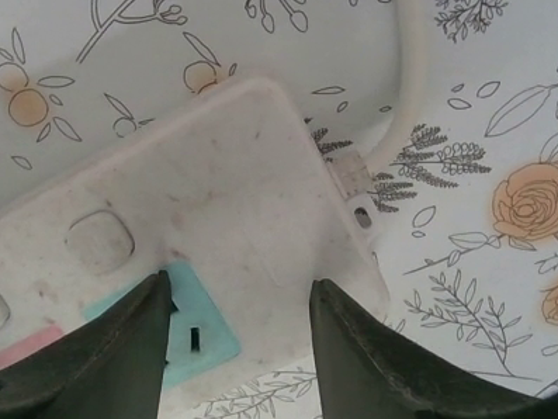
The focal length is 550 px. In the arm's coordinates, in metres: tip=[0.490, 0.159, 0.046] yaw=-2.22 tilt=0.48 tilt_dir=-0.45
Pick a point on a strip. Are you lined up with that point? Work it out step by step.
Strip: at (214, 194)
Going straight down, the gripper lands at: (242, 271)
Offset right in the image ≈ -0.008 m
Offset up in the image ≈ 0.023 m
Image right, in the arm's axes = (cos(yaw), sin(yaw)) = (cos(-2.22), sin(-2.22)) = (-0.605, -0.797)
Image up, in the arm's axes = (-sin(yaw), cos(yaw)) = (0.797, -0.605)
Move = offset right · image right + offset up · image up = -0.008 · (-0.605, -0.797) + 0.023 · (0.797, -0.605) = (0.023, -0.008) m
Target = tip + move = (0.490, 0.159) + (0.023, -0.008) = (0.513, 0.151) m
Distance to move = √(0.023² + (-0.008)²) = 0.024 m
Lined up (within 0.02 m)? 0.024 ≥ 0.02, so no
